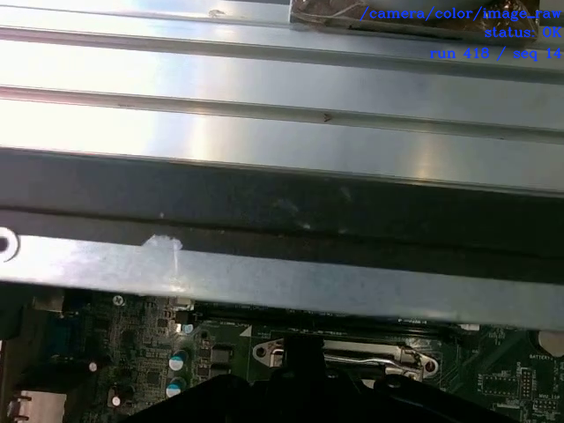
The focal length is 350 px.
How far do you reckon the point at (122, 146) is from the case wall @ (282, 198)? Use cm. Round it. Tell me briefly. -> Close to 21cm.
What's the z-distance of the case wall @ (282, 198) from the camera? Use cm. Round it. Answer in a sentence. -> That's 5cm.
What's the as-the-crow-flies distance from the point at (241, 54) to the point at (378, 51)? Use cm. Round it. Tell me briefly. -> Roughly 9cm.
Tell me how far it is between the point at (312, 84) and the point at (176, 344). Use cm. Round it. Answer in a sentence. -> It comes to 18cm.
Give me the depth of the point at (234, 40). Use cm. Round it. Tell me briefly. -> About 23cm.
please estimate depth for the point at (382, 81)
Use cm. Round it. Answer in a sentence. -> Its depth is about 23cm.
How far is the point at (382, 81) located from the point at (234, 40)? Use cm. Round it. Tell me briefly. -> Approximately 10cm.
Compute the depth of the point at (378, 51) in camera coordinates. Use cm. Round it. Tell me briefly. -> Approximately 23cm.
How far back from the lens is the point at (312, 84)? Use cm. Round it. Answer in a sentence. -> It's 23cm away.
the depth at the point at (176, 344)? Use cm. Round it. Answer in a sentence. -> That's 19cm.
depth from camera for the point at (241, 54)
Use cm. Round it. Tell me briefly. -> About 23cm.
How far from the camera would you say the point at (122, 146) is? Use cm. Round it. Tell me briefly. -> Estimated at 23cm.
